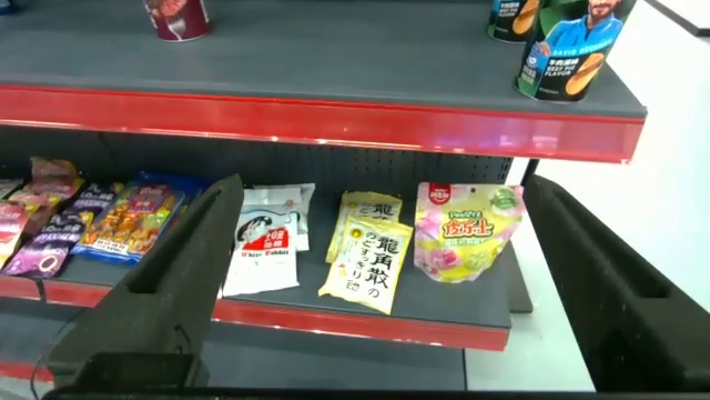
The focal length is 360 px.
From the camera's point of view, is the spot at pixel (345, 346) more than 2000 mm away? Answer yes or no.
No.
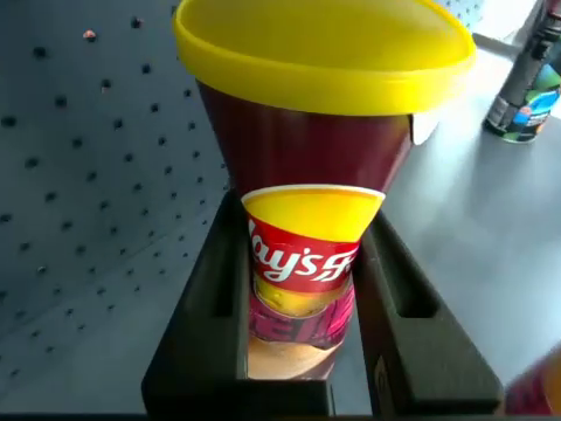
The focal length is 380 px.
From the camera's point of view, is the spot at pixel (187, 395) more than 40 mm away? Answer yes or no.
Yes.
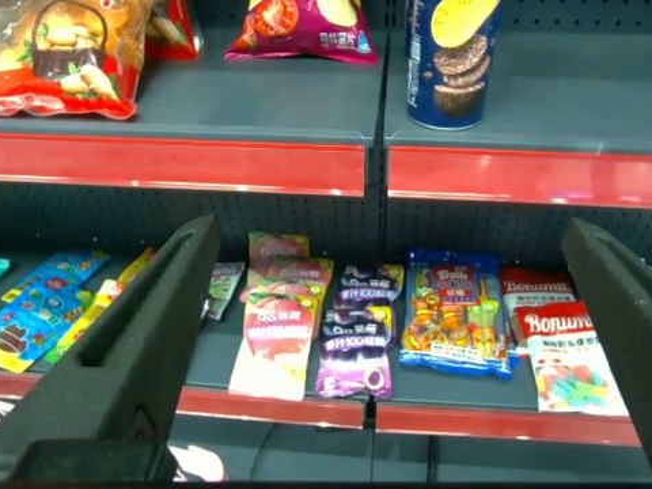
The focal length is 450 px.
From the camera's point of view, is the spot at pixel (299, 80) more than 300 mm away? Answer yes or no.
Yes.
